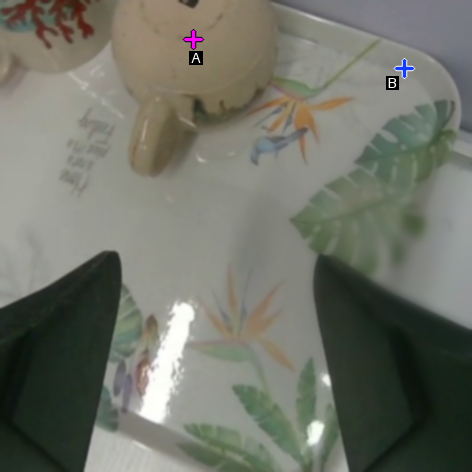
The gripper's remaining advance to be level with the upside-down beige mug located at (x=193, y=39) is 140 mm.
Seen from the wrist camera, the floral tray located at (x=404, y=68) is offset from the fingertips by 126 mm right.
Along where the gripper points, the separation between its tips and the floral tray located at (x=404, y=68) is 195 mm.
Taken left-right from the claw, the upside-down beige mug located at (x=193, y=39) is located 14 mm left.
